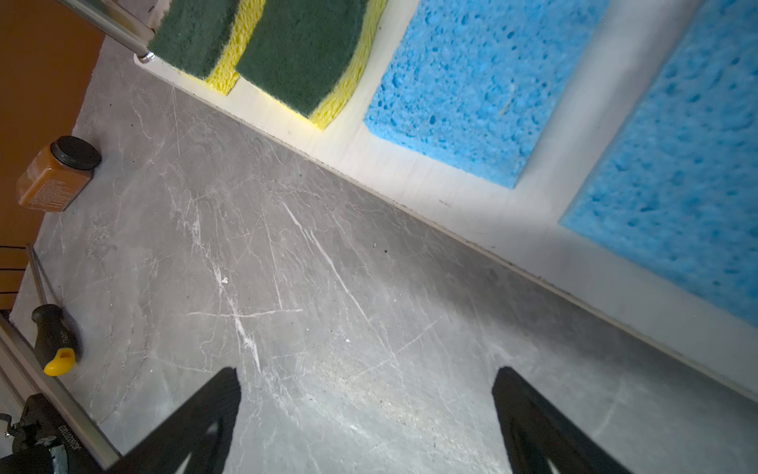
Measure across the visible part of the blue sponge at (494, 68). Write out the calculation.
True size ≈ 7.3 cm
Edge pixels: (408, 27), (557, 99)
Apparent size = √((557 − 408)² + (99 − 27)²) = 165 px
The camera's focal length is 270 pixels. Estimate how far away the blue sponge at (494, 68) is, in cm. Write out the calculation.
Depth = focal length × true size / apparent size = 270 × 7.3 / 165 = 11.9 cm
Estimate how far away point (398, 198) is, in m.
0.132
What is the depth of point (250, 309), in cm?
23.8
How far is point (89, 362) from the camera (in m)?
0.314
